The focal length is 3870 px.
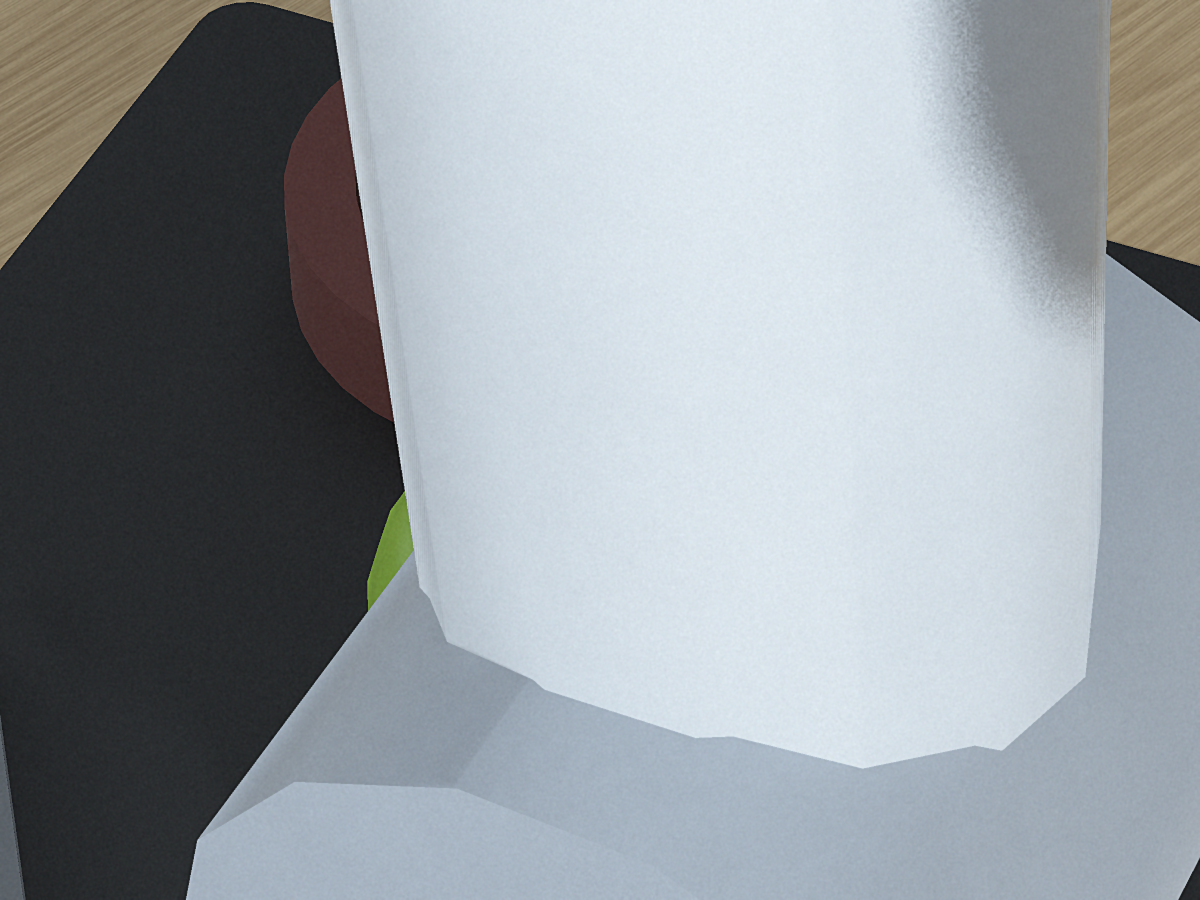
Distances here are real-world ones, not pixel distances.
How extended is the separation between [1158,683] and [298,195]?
12.14 inches

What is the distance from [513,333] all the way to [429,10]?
38mm

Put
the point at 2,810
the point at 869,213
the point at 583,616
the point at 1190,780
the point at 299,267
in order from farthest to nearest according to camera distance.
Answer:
the point at 299,267 → the point at 2,810 → the point at 1190,780 → the point at 583,616 → the point at 869,213

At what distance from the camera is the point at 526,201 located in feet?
1.243

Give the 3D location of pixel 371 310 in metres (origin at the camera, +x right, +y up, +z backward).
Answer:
(-0.042, 0.026, -0.711)

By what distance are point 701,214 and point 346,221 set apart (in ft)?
1.183

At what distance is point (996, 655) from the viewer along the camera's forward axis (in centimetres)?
42.8

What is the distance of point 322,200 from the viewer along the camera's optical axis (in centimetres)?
73.3

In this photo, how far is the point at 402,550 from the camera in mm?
629

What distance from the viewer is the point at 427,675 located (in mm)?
441

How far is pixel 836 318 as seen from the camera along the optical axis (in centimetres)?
38.3

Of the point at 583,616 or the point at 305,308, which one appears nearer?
the point at 583,616

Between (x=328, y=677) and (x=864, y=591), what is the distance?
0.083m

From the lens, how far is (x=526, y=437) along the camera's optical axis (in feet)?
1.321

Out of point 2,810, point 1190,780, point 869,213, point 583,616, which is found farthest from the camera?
point 2,810

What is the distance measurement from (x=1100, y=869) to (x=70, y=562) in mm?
297

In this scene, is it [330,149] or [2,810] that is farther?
[330,149]

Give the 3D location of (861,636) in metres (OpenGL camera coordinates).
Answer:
(0.028, -0.020, -0.415)

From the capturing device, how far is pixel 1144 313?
0.481 metres

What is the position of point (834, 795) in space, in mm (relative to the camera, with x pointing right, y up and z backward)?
(26, -38, -426)

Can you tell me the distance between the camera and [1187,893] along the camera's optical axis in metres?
0.646

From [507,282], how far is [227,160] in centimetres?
39.7
